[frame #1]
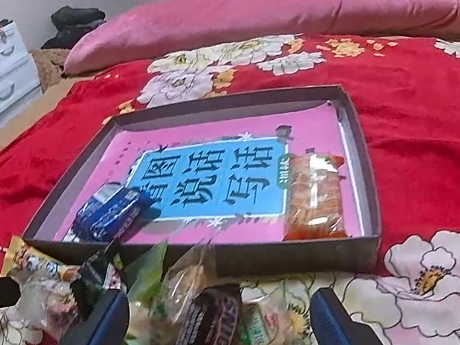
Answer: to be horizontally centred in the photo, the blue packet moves right.
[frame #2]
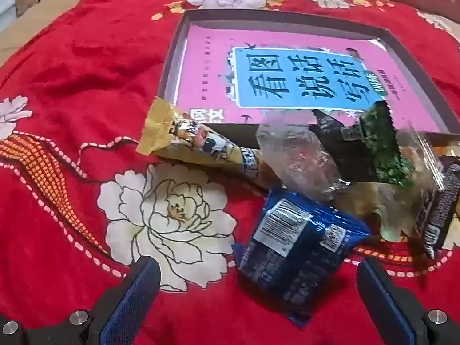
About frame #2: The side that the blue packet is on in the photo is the right.
